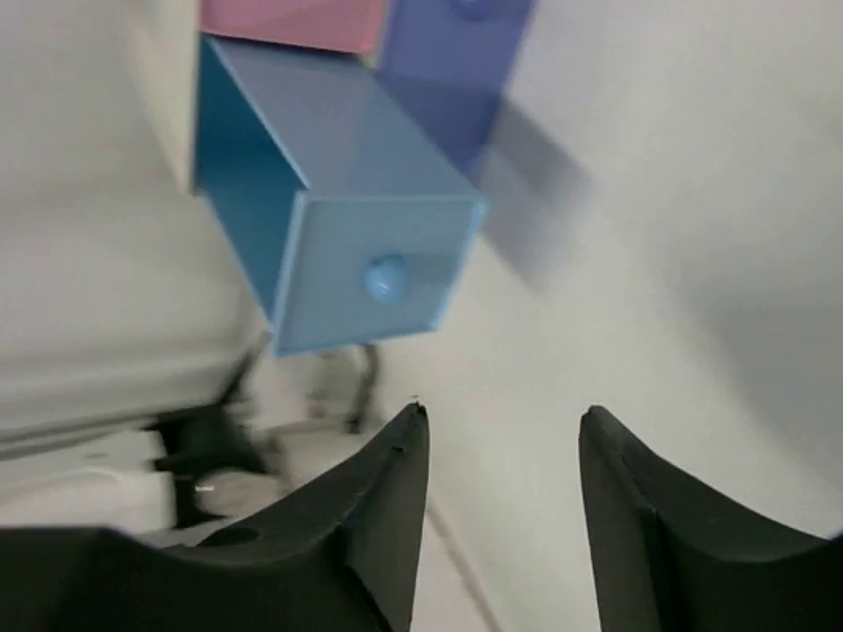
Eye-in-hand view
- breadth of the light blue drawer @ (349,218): 101 mm
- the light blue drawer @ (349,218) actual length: 144 mm
